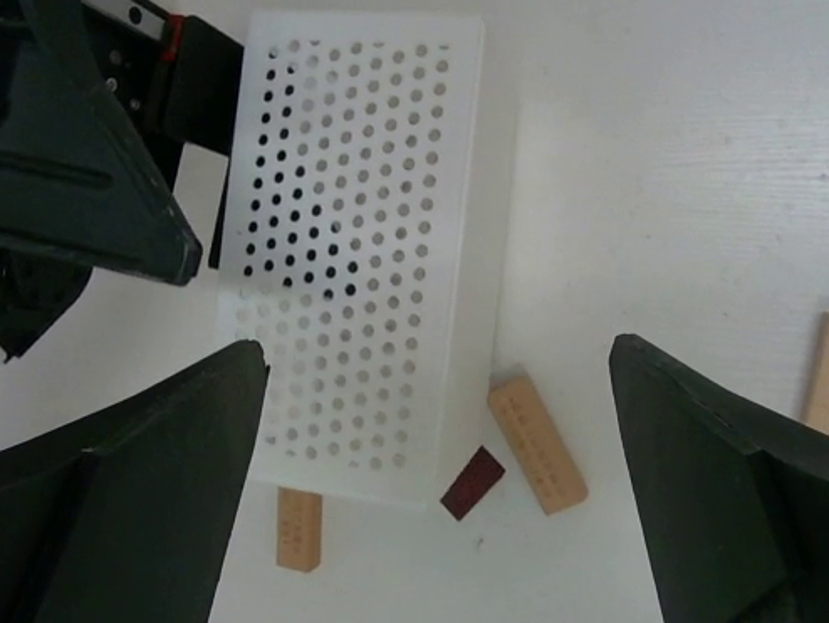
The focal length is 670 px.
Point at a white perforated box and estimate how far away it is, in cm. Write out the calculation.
Position in the image: (368, 204)
Opposite edges: (334, 495), (388, 16)
Size in pixels = sqrt((388 - 334)**2 + (495 - 16)**2) = 482 px
Real size ~ 19.5 cm
Distance = focal length * real size / size in pixels = 670 * 19.5 / 482 = 27.1 cm
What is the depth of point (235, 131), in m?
0.285
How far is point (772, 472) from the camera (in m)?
0.074
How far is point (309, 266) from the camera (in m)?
0.271
